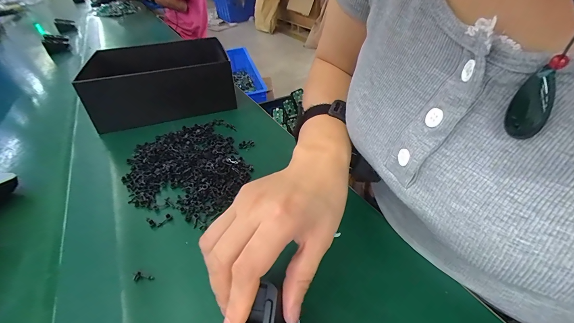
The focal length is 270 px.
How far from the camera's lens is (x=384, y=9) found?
7.70 inches

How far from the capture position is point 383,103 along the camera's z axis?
0.201m

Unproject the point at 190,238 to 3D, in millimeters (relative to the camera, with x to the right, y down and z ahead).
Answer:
(-97, 78, 278)

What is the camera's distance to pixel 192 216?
0.296m

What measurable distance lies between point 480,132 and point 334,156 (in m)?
0.102

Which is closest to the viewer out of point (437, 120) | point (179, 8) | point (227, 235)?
point (437, 120)

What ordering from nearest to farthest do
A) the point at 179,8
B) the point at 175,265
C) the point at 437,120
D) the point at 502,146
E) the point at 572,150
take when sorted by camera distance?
the point at 572,150, the point at 502,146, the point at 437,120, the point at 175,265, the point at 179,8

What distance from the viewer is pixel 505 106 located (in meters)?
0.140

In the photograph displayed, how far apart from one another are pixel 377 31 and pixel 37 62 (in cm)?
117.6

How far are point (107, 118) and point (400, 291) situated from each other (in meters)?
0.456

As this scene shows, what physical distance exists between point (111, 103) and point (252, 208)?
353 mm

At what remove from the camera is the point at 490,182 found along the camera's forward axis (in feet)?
0.480

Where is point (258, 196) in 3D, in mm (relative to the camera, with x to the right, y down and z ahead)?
(-19, 24, 189)

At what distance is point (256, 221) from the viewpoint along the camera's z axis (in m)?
0.179

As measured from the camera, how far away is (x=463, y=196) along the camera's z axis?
155mm

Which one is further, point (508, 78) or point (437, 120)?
point (437, 120)

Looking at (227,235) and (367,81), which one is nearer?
(227,235)

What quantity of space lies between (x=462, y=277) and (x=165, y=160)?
353 millimetres

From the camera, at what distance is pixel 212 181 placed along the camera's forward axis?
334 mm

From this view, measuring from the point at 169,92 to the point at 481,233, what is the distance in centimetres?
46.3

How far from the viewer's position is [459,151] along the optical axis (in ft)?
0.519

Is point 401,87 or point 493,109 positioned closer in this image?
point 493,109

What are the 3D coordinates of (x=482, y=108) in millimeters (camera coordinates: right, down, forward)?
(106, -28, 148)
